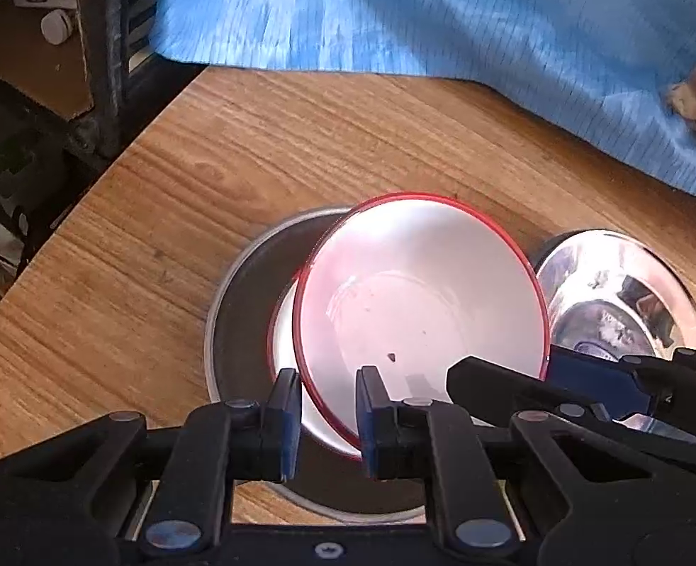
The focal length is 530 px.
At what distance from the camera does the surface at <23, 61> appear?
291 mm
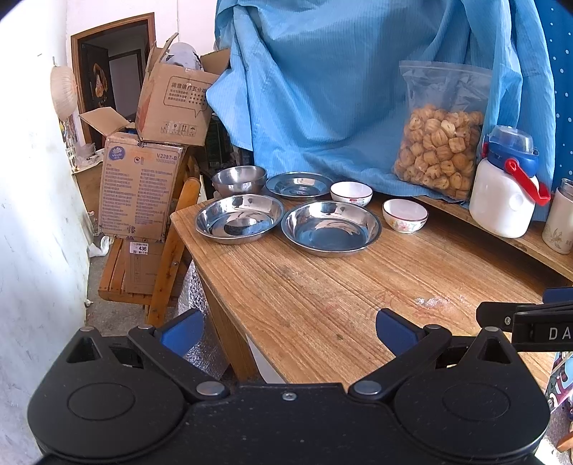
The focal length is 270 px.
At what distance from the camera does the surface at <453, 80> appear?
335 mm
